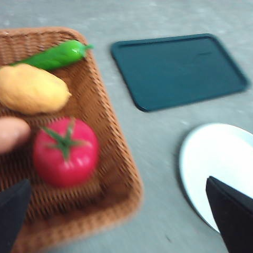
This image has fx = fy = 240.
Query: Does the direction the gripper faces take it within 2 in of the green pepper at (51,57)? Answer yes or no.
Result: No
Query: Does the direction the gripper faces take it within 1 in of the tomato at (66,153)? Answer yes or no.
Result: No
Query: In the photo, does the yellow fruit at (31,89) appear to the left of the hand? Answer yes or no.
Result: Yes
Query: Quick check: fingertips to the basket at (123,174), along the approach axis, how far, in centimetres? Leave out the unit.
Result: 14.7
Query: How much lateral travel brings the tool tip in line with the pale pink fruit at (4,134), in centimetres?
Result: left: 13.9
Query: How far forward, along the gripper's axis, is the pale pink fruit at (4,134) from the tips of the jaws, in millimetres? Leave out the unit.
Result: 163
